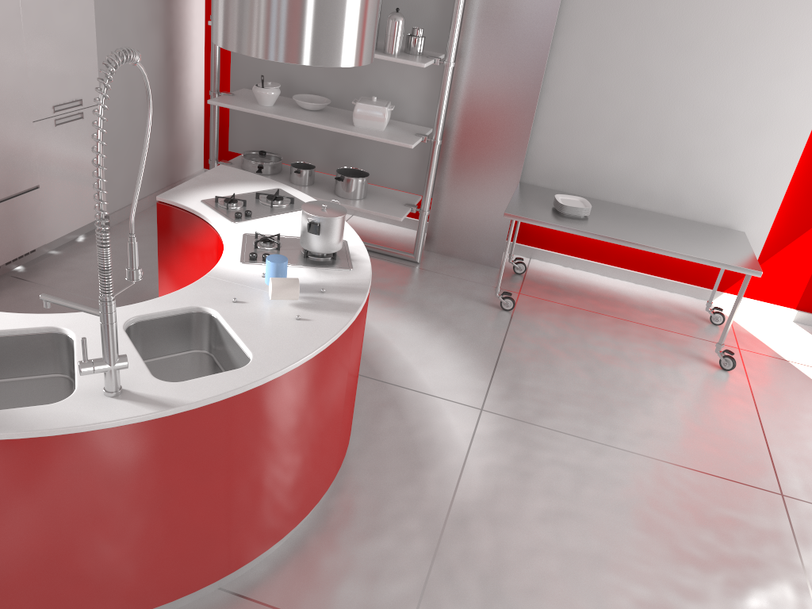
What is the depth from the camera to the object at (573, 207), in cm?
457.0
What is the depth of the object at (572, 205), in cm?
456.5
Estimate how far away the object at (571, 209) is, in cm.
457.9
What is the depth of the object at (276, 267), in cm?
264.9
